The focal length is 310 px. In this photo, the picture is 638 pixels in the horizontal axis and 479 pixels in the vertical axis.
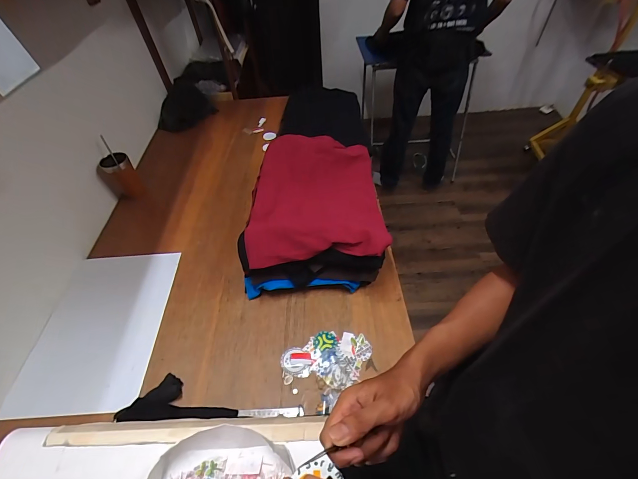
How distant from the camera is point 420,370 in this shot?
13.71 inches

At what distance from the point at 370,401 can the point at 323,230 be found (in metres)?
0.469

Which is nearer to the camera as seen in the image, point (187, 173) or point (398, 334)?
point (398, 334)

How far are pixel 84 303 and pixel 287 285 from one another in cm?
56.3

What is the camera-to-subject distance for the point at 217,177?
1.118 m

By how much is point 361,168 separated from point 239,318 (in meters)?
0.592

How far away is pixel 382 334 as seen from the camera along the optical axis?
2.420ft

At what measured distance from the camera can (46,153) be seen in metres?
0.849

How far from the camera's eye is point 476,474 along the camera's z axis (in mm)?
346

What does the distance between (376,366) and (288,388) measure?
19.9 cm

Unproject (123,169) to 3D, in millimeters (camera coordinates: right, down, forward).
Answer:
(-626, -226, 993)

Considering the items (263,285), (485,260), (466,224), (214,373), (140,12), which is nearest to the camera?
(214,373)

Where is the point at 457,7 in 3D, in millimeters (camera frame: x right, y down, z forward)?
(654, -1094, 1457)

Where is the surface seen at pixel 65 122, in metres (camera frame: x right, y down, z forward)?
(-0.737, -0.341, 0.902)

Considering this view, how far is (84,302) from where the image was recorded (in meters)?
0.841

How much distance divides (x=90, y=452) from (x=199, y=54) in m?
1.883

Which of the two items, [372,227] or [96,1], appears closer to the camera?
[372,227]

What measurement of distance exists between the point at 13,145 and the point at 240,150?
63.7cm

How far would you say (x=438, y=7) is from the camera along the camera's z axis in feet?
4.748

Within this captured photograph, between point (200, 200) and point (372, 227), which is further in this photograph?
point (200, 200)

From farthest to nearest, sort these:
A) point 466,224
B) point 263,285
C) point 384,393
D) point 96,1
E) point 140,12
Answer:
point 466,224
point 140,12
point 96,1
point 263,285
point 384,393

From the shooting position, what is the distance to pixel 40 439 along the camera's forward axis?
471 mm

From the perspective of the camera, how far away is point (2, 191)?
0.764 m
